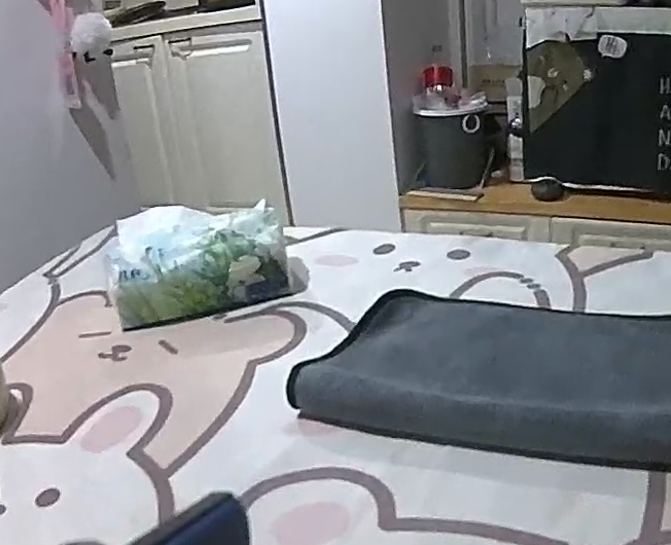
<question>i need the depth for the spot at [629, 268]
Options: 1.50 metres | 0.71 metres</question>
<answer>0.71 metres</answer>
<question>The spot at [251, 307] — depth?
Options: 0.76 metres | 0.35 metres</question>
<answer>0.76 metres</answer>
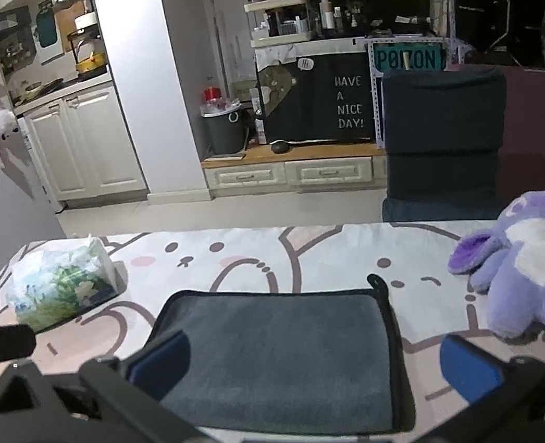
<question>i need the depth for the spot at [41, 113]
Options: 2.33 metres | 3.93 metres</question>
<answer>2.33 metres</answer>
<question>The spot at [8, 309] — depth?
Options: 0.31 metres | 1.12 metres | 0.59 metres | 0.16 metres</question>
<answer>0.59 metres</answer>
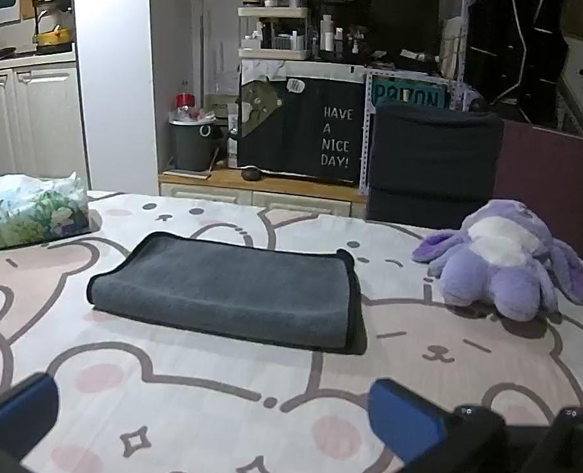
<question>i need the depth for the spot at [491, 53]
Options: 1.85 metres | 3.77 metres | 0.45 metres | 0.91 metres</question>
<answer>1.85 metres</answer>
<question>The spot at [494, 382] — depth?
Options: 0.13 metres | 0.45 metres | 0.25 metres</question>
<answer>0.45 metres</answer>
